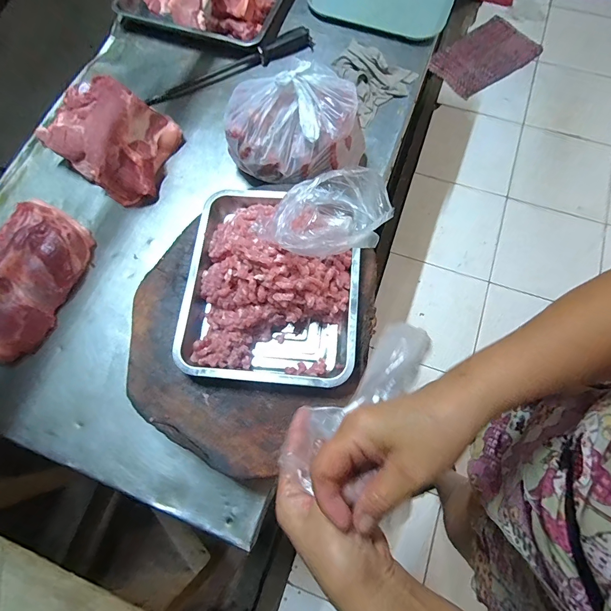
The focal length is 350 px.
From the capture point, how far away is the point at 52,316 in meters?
0.650

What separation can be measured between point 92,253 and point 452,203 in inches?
53.02

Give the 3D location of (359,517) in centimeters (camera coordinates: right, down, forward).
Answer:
(3.8, 15.0, 24.7)

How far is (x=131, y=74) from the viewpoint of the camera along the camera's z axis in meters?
0.812

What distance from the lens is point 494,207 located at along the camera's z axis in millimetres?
1444

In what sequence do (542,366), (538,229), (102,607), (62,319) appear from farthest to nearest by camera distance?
(538,229) → (62,319) → (102,607) → (542,366)

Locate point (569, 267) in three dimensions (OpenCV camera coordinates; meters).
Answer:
(1.003, -0.143, 1.323)

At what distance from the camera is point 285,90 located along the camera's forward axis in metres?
0.615

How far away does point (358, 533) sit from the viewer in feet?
0.811

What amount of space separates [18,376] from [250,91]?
65.0 cm

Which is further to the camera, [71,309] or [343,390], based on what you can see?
[71,309]

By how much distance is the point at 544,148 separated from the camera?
152.3cm

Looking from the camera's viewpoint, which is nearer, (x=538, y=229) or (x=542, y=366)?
(x=542, y=366)

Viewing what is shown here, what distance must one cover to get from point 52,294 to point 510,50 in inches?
85.26

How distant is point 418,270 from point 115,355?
109.0 centimetres

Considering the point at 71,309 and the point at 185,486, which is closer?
the point at 185,486

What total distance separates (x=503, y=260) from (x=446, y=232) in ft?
0.796

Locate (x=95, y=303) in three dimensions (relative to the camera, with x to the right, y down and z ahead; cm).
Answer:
(-39.9, -0.4, 66.1)

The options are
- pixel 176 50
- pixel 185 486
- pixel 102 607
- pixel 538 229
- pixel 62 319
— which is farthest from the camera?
pixel 538 229

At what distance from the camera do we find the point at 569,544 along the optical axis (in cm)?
29.6

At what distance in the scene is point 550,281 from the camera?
51.76 inches

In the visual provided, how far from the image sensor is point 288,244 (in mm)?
422

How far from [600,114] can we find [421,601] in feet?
6.815
